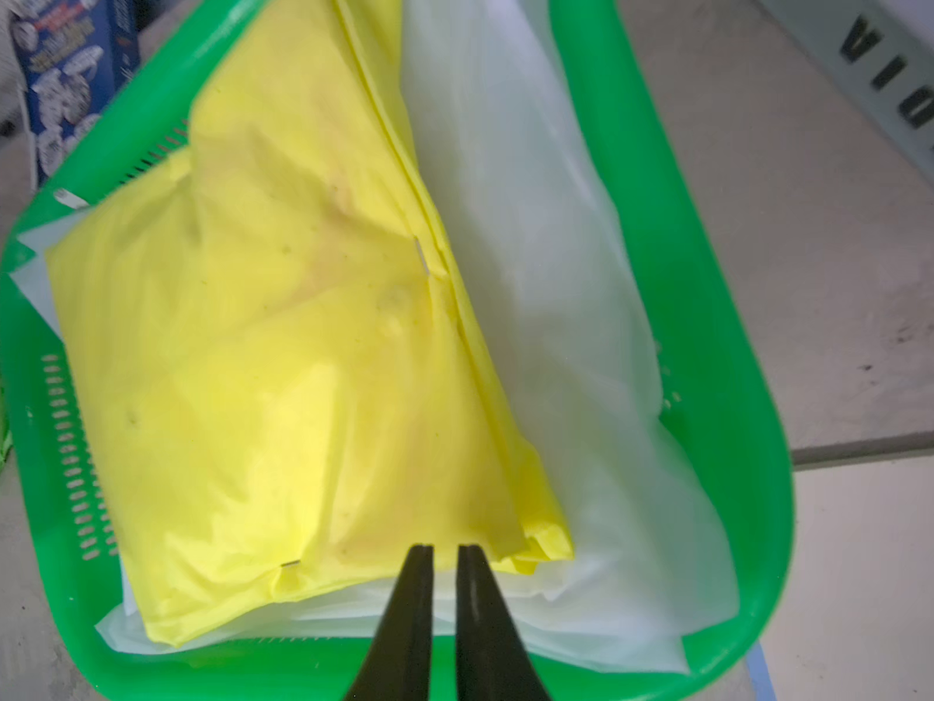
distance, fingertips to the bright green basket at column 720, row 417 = 7.8 cm
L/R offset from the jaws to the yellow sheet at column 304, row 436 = Left by 4.9 cm
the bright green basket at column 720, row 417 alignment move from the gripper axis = Right by 7.0 cm and up by 2.8 cm
